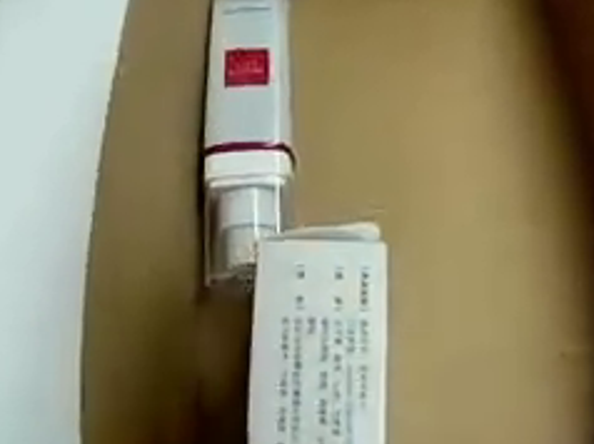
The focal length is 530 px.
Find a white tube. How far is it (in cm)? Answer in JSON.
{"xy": [248, 160], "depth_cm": 15.8}
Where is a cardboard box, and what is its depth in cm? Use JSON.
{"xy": [565, 83], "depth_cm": 19.8}
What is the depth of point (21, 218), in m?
0.184
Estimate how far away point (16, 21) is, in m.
0.217
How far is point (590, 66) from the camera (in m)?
0.181
